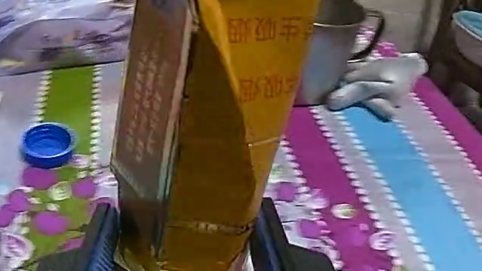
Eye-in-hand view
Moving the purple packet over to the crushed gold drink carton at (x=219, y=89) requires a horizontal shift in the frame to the right.
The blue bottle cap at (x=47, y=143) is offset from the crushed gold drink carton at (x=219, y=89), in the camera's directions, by 11.0 cm left, 3.2 cm down and 25.7 cm forward.
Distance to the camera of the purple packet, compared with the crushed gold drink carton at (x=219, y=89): farther.
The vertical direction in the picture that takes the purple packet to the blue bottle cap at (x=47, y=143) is down.
